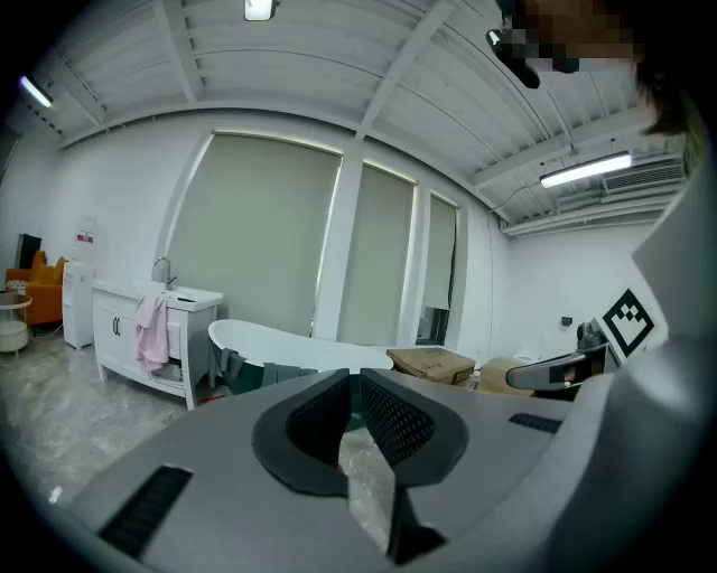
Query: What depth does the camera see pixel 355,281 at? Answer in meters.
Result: About 1.708 meters.
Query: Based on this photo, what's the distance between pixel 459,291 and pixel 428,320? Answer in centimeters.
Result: About 59.0 centimeters.
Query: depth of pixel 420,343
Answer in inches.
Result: About 84.1 inches.
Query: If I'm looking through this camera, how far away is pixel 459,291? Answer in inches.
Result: About 81.5 inches.
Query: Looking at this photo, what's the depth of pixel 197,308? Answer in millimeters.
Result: About 798 millimeters.
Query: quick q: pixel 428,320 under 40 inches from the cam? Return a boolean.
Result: False
